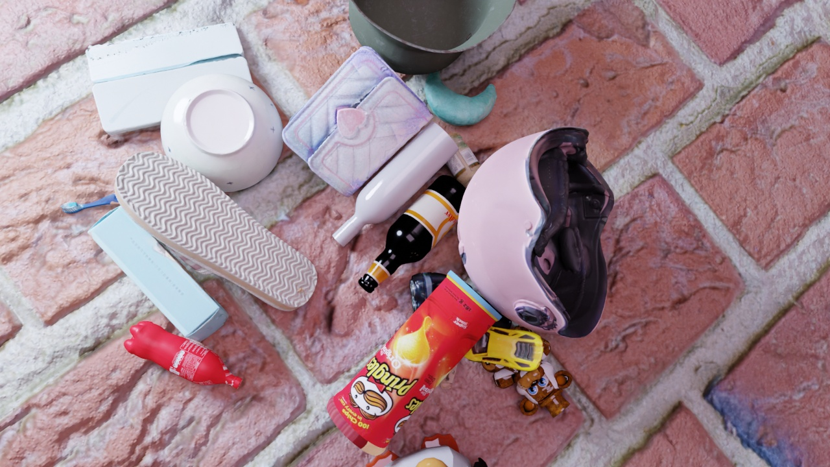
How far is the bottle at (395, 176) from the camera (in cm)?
77.3
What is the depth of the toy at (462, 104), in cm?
84.4
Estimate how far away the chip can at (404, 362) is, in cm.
69.2
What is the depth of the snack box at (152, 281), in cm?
70.6
